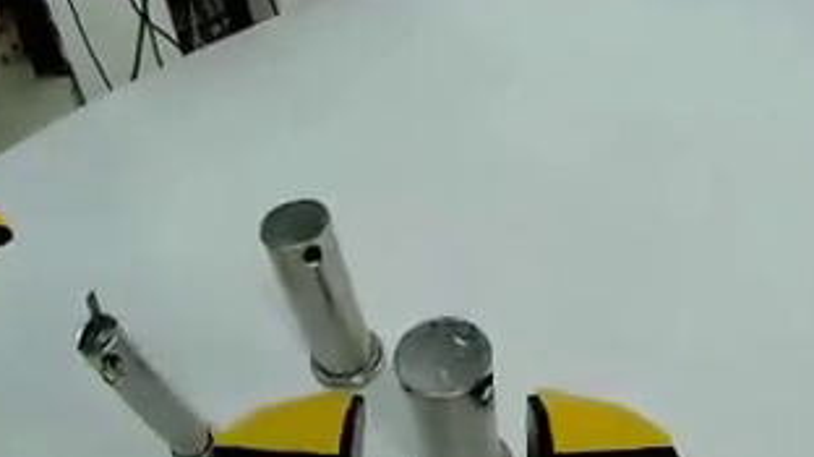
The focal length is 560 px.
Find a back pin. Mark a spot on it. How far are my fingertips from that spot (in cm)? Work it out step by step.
Where the fingertips would meet: pixel (429, 407), depth ≈ 12.5 cm
Back pin: pixel (322, 293), depth ≈ 14.6 cm
Forward = object depth − fingertip depth = 14.6 − 12.5 = 2.1 cm
Right of the fingertips ≈ -2.9 cm
Down from the fingertips ≈ -2.4 cm
Straight-line distance = √(forward² + right² + down²) = √(2.1² + (-2.9)² + (-2.4)²) = 4.3 cm
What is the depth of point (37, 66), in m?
2.777
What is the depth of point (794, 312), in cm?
15.9
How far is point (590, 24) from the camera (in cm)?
38.2
